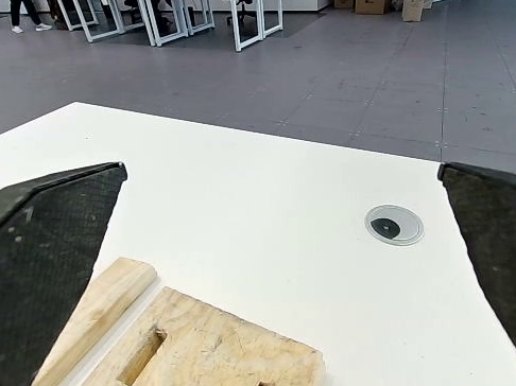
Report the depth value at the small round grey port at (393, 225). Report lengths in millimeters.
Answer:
328 mm
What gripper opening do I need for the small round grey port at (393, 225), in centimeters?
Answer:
5.6 cm
